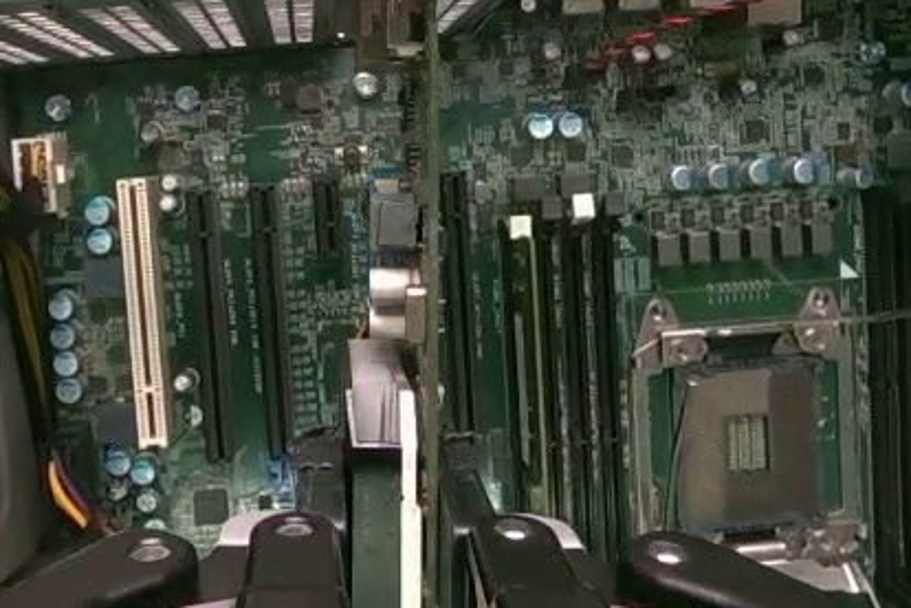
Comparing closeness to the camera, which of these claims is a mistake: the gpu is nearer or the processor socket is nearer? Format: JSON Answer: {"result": "the processor socket is nearer"}
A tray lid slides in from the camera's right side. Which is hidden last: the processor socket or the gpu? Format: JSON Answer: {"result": "the gpu"}
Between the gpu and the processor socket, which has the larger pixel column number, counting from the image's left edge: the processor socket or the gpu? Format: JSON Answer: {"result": "the processor socket"}
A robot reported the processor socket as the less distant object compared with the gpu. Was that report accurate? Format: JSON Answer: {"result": "no"}
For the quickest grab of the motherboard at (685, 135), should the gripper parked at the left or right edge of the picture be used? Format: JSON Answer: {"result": "right"}
